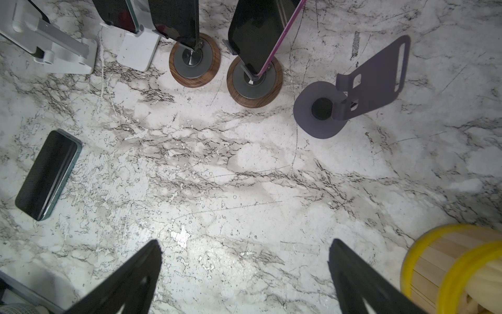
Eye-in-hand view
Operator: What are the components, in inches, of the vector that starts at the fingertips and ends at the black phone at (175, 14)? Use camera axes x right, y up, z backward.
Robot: (-3.3, 8.2, -4.9)
